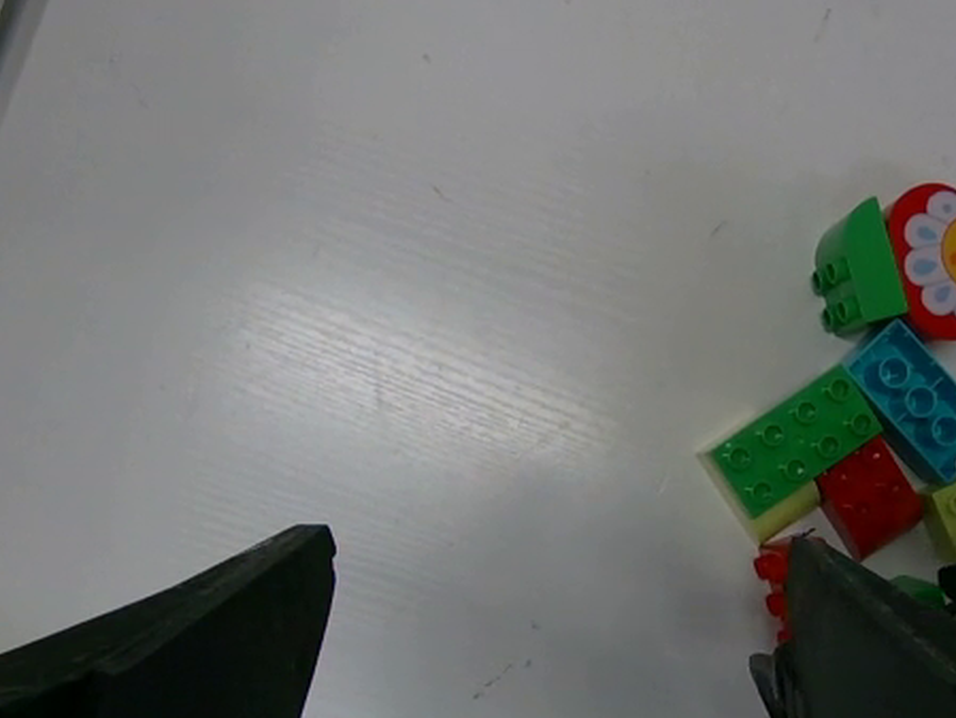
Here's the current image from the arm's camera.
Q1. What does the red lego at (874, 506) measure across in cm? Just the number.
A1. 3.4

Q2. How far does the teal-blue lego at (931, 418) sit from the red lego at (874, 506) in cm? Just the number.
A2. 4.3

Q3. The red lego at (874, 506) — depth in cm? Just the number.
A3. 33.7

